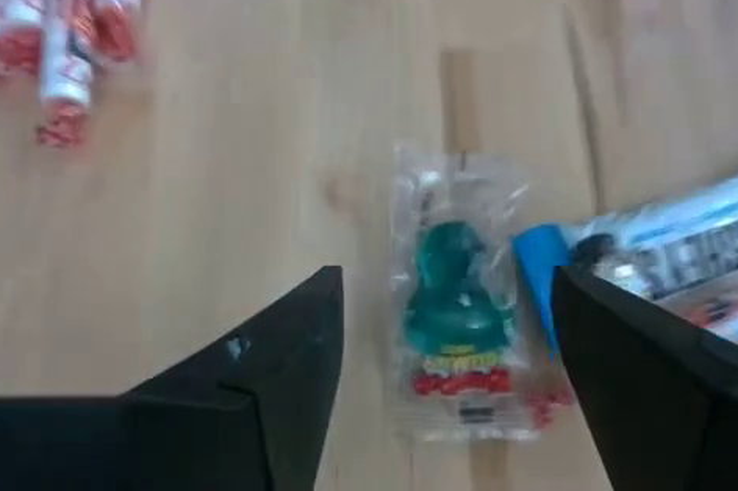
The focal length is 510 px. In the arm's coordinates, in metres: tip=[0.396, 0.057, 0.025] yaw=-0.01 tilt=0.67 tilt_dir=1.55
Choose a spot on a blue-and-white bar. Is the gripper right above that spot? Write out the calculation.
Blue-and-white bar: pixel (691, 247)
Going straight down, the gripper lands at: (451, 307)
Error right in the picture ≈ 0.066 m
Error up in the picture ≈ 0.016 m
Picture right, in the arm's axes = (cos(yaw), sin(yaw)) = (cos(-0.01), sin(-0.01)) = (1.000, -0.010)
Picture up, in the arm's axes = (-sin(yaw), cos(yaw)) = (0.010, 1.000)
Move = error right × picture right + error up × picture up = 0.066 × (1.000, -0.010) + 0.016 × (0.010, 1.000) = (0.066, 0.015) m
Target = tip + move = (0.396, 0.057) + (0.066, 0.015) = (0.462, 0.072) m
Length of the move = √(0.066² + 0.015²) = 0.068 m
Lined up (within 0.02 m)? 0.068 ≥ 0.02, so no
